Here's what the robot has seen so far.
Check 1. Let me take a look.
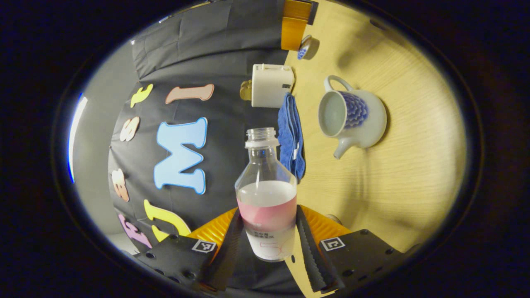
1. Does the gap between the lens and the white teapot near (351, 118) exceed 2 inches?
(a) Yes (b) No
(a)
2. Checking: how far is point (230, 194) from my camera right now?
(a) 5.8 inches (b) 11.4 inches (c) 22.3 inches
(c)
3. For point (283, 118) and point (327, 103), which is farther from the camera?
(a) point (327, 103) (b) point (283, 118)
(b)
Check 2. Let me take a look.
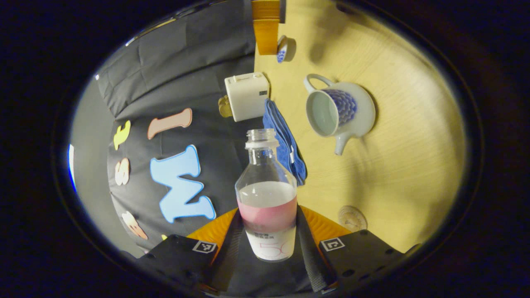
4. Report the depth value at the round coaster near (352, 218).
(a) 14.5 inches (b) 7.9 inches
(b)
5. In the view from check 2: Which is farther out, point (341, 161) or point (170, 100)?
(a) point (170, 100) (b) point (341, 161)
(a)
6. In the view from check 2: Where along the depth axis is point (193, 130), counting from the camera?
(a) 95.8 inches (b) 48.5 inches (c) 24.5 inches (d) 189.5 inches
(c)
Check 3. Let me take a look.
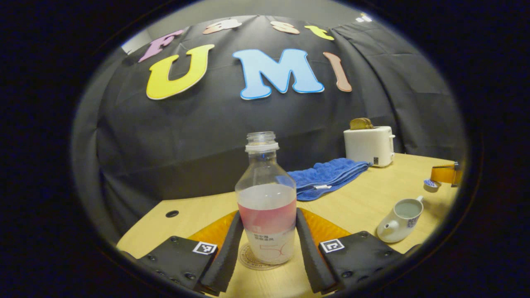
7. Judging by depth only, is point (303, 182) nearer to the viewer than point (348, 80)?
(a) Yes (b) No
(a)
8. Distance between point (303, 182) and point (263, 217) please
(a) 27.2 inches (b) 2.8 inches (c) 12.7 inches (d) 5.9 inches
(c)
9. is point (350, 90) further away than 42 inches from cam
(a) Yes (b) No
(b)
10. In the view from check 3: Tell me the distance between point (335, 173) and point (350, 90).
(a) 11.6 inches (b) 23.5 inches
(b)
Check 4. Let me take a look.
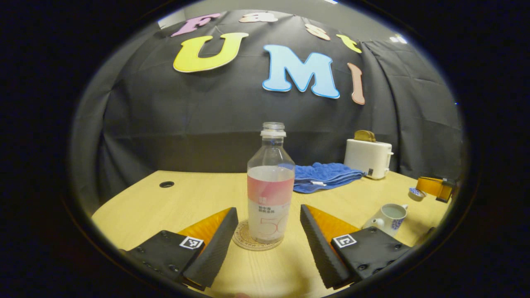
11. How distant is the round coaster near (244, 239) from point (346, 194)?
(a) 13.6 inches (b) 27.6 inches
(a)
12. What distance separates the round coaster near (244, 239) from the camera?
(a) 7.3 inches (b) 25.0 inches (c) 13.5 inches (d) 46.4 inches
(a)
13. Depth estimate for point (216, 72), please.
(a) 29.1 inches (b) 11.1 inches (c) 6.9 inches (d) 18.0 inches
(d)
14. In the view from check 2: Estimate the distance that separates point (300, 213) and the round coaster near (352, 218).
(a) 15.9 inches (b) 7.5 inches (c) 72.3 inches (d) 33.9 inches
(b)
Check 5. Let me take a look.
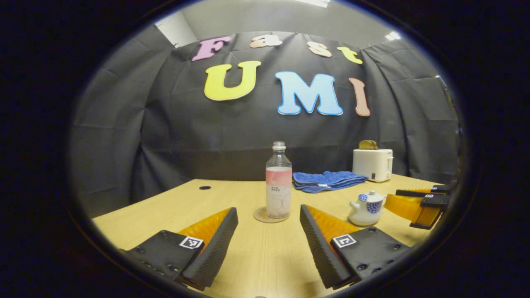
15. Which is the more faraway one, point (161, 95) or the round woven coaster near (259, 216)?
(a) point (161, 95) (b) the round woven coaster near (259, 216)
(a)
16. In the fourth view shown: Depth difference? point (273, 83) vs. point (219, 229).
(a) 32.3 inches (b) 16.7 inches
(b)
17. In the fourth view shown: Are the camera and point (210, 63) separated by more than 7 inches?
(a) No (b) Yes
(b)
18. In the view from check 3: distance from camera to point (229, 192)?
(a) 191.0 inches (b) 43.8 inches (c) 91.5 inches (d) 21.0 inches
(d)
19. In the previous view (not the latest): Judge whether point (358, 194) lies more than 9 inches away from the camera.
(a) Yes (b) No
(a)
